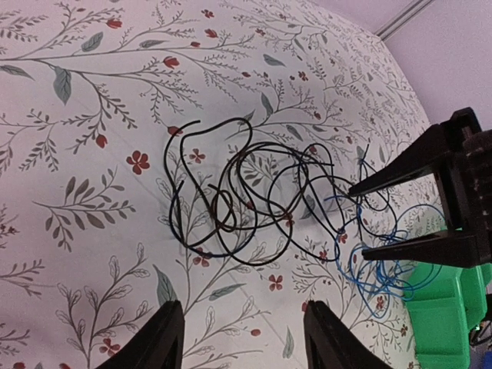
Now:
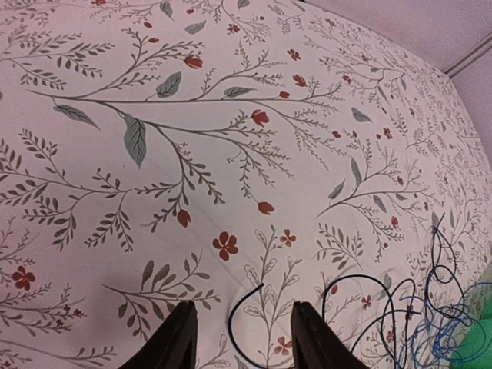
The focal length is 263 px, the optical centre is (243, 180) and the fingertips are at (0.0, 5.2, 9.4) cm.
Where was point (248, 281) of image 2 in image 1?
[160, 192]
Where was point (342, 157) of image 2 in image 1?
[252, 92]
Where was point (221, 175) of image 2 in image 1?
[134, 106]
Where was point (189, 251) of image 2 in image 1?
[106, 167]
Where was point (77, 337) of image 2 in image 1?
[12, 253]
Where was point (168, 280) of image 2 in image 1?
[88, 193]
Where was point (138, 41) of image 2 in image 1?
[68, 11]
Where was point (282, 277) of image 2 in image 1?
[194, 190]
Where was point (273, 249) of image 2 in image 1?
[183, 165]
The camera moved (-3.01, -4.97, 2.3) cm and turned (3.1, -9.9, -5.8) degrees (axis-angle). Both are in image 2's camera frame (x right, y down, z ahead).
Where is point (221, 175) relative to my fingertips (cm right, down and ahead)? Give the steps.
Same point in image 1: (134, 106)
Lens distortion: too large to triangulate
Depth ≈ 17.6 cm
Right of the camera = (x - centre x) · depth / focal length = (221 - 243) · 17.6 / 263 = -1.5 cm
Down from the camera = (y - centre y) · depth / focal length = (175 - 180) · 17.6 / 263 = -0.3 cm
Offset = (right, down, depth) - fingertips = (-1.5, -0.3, 17.6) - (0.0, 5.2, 9.4) = (-1.5, -5.5, 8.2) cm
Between the fingers? no
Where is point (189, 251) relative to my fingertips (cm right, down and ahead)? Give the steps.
Same point in image 1: (106, 167)
Lens distortion: too large to triangulate
Depth ≈ 15.1 cm
Right of the camera ≈ -3.2 cm
Down from the camera ≈ 4.2 cm
Offset = (right, down, depth) - fingertips = (-3.2, 4.2, 15.1) - (0.0, 5.2, 9.4) = (-3.2, -1.0, 5.7) cm
Between the fingers? no
